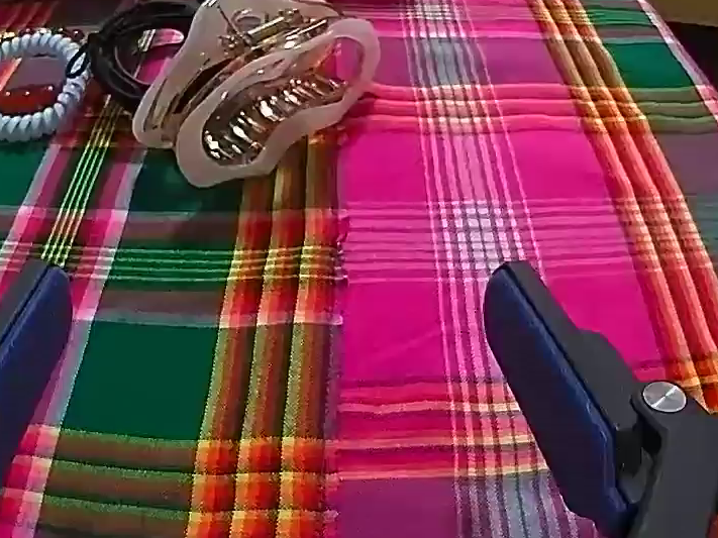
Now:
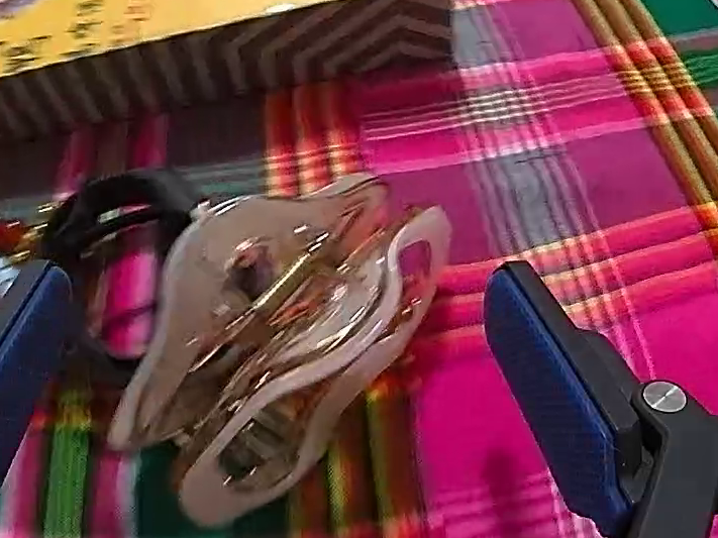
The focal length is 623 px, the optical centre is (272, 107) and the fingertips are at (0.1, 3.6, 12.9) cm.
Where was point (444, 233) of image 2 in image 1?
[374, 49]
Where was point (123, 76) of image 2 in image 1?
out of view
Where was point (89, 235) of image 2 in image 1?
[137, 31]
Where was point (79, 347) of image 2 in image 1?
[112, 95]
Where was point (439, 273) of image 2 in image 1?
[369, 83]
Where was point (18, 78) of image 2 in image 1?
out of view
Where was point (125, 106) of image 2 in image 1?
out of view
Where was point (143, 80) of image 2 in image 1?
out of view
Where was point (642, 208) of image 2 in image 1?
[527, 78]
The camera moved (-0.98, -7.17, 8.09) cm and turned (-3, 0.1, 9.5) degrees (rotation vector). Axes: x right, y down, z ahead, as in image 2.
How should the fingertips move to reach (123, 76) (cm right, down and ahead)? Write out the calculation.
In image 1: out of view, so can't triangulate
Depth: about 21.2 cm
Right of the camera = (x - centre x) * depth / focal length = (123 - 272) * 21.2 / 623 = -5.1 cm
Down from the camera = (y - centre y) * depth / focal length = (76 - 107) * 21.2 / 623 = -1.1 cm
Offset = (right, down, depth) - fingertips = (-5.1, -1.1, 21.2) - (0.1, 3.6, 12.9) = (-5.2, -4.7, 8.3) cm
Between the fingers? no
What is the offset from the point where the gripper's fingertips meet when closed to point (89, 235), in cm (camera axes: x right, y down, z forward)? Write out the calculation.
In image 1: (137, 31)
Lens distortion: small
Without the rotation = (137, 31) rotated by (3, -0.1, -9.5) degrees = (121, 21)
Parallax in y = 21 - 235 = -214 px
Pixels from centre = 21 - 107 = -86 px
Depth = (focal length * move down - pixels from centre * move ahead) / parallax = (623 * (-7.17) - (-86) * 8.09) / (-214) = (-4466.91 - (-695.74)) / (-214) = -3771.17 / (-214) = 17.6 cm
Right of the camera: about -5.4 cm
Down from the camera: about 3.8 cm
Offset = (right, down, depth) - fingertips = (-5.4, 3.8, 17.6) - (0.1, 3.6, 12.9) = (-5.5, 0.2, 4.7) cm
Between the fingers? no
